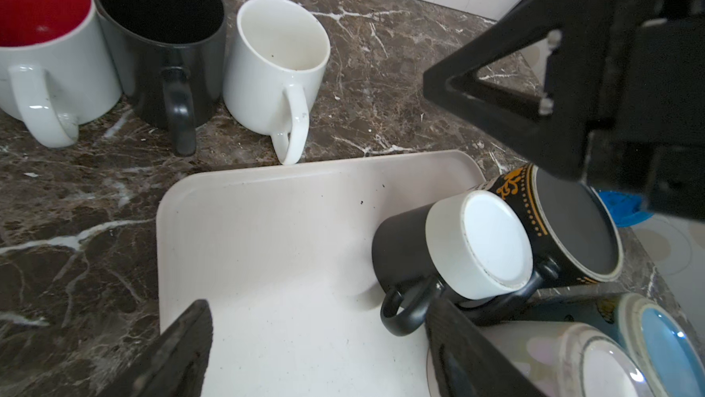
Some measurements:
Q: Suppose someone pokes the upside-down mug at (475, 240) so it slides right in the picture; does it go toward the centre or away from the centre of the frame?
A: Away from the centre
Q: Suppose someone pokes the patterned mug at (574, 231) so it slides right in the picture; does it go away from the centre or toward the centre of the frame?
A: Away from the centre
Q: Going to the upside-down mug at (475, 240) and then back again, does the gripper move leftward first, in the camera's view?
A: No
